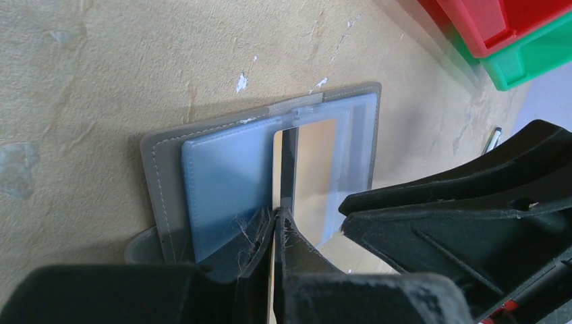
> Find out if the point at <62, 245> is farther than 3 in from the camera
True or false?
true
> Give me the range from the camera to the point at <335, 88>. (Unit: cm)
approximately 17.4 cm
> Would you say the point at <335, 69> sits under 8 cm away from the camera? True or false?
false
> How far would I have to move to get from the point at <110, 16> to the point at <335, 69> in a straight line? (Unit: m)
approximately 0.114 m
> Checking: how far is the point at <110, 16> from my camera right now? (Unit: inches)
approximately 3.5 in
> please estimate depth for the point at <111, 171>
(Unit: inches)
approximately 4.1 in
